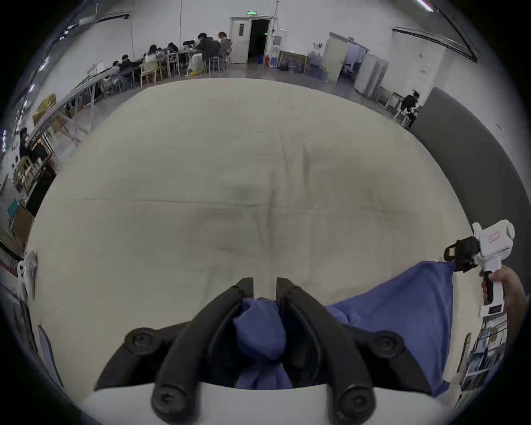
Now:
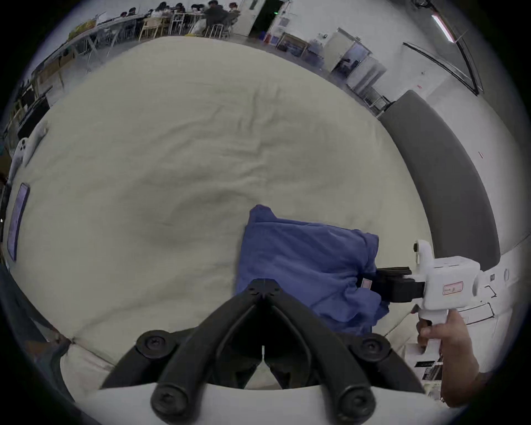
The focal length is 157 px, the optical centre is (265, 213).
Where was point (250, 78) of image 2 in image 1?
[252, 149]
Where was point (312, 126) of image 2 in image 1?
[370, 234]
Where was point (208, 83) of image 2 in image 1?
[181, 192]
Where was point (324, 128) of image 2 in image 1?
[384, 224]
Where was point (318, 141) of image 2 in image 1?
[380, 271]
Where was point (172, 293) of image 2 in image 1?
out of view
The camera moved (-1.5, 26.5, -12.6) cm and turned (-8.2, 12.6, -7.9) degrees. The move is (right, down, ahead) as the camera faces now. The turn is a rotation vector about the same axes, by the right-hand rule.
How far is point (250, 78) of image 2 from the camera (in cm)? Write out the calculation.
Match in image 1: (252, 149)
Lens distortion: too large to triangulate
Depth by eye ≈ 38.5 cm
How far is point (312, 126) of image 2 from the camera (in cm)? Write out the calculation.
Match in image 1: (370, 234)
Lens distortion: too large to triangulate
Depth by eye ≈ 38.5 cm
